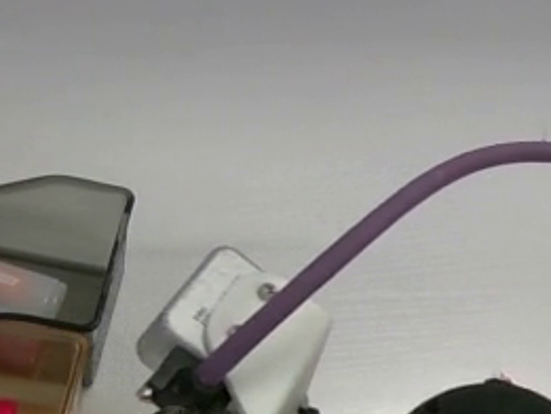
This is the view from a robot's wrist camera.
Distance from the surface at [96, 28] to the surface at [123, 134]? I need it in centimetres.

Just about 8.6 centimeters.

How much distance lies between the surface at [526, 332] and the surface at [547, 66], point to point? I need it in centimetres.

Somewhere around 25.1 centimeters.

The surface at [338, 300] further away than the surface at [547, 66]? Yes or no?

no

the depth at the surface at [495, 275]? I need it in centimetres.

It's 50.3 centimeters away.

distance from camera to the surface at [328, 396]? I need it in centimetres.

Looks like 43.2 centimeters.

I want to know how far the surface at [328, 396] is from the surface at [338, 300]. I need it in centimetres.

Looks like 6.2 centimeters.

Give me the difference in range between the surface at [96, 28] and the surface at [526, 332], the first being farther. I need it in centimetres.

Roughly 8.4 centimeters farther from the camera.

